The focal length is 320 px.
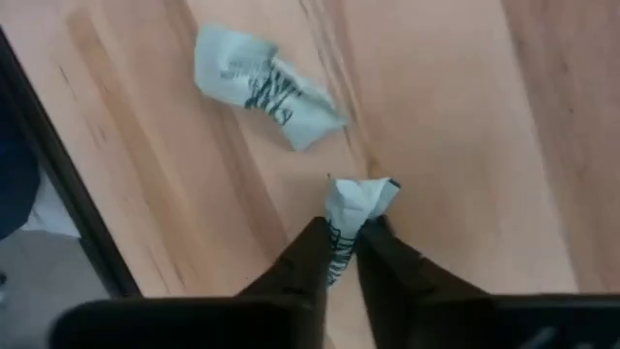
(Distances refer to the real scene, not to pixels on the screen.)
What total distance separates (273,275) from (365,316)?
0.06 metres

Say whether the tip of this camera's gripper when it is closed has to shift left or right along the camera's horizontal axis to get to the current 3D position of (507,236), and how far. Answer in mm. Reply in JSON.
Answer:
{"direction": "right", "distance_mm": 45}

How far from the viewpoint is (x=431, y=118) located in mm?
89

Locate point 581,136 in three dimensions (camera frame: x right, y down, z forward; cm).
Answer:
(6.7, -1.0, 7.8)

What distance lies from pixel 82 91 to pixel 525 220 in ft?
0.56

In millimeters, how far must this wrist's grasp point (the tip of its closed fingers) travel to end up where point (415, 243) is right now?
23

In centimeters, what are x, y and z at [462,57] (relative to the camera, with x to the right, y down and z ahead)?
(3.8, -3.1, 8.2)

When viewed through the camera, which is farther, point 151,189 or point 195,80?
point 151,189

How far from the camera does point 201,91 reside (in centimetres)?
11.1

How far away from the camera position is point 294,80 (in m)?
0.10

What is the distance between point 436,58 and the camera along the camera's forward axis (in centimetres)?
8.4

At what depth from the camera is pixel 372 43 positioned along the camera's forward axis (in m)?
0.09

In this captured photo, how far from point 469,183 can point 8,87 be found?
0.642 feet

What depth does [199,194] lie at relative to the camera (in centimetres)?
12.5

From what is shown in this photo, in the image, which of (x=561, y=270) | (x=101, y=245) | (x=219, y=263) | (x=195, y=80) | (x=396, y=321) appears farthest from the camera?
(x=101, y=245)

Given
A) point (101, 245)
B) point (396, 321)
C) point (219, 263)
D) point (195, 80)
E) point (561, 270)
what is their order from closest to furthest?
point (396, 321), point (561, 270), point (195, 80), point (219, 263), point (101, 245)

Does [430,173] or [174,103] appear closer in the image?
[430,173]

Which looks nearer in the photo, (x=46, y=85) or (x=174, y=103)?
(x=174, y=103)

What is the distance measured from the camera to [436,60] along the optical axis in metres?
0.08

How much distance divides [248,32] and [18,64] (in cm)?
11.7

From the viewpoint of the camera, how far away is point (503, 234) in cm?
9.1

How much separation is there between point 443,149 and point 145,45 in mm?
109

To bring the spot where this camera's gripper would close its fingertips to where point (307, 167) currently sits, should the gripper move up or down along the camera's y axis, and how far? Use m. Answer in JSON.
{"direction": "up", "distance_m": 0.021}

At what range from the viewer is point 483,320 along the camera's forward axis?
3.9cm

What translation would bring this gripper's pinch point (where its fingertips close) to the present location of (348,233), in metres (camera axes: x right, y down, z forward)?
(-0.001, -0.001, -0.014)

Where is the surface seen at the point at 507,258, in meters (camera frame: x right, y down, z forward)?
(0.056, 0.024, 0.092)

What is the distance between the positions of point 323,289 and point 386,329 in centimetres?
1.8
